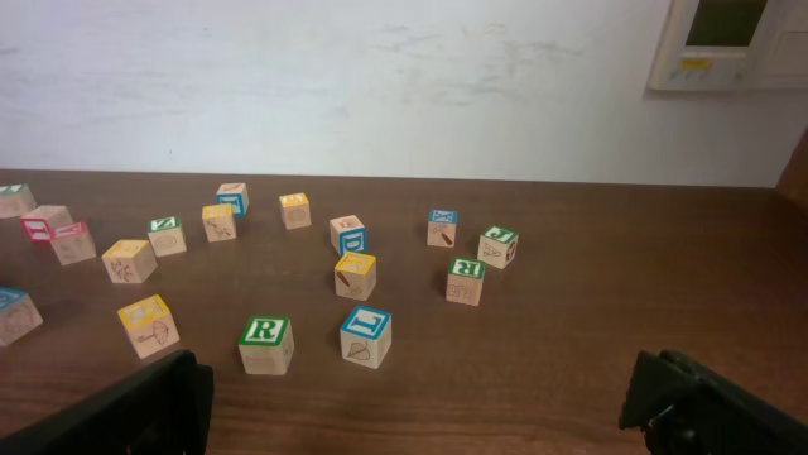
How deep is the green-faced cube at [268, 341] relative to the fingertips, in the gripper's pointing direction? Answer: about 6.3 inches
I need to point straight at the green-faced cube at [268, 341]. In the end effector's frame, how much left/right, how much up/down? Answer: left: 3.8 inches, then down: 5.0 inches
